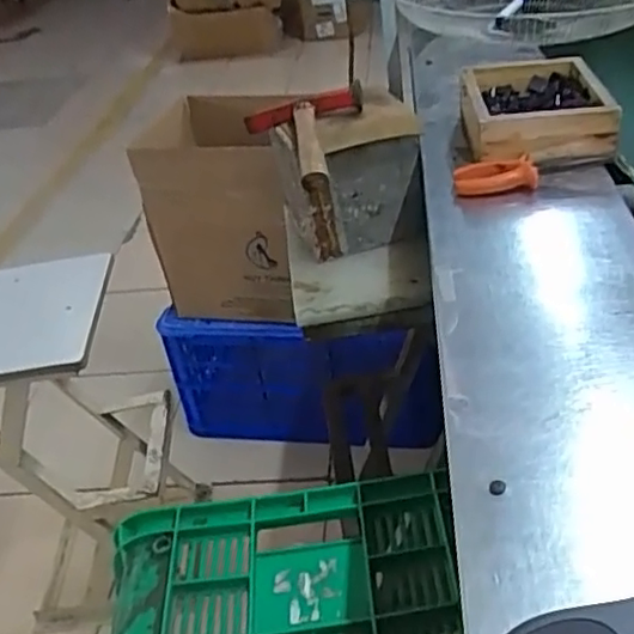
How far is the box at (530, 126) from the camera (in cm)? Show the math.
Opposite edges: (460, 111), (622, 111)
Physical span parallel to the image plane ≈ 18.6 cm
Span in pixels = 622 − 460 = 162 px
Focal length ≈ 740 px
Depth = focal length × physical span / span in pixels = 740 × 18.6 / 162 = 85.0 cm
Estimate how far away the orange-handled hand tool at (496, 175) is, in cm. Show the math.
Opposite edges: (453, 182), (538, 171)
Physical span parallel to the image plane ≈ 9.1 cm
Span in pixels = √((538 − 453)² + (182 − 171)²) = 86 px
Depth = focal length × physical span / span in pixels = 740 × 9.1 / 86 = 78.3 cm
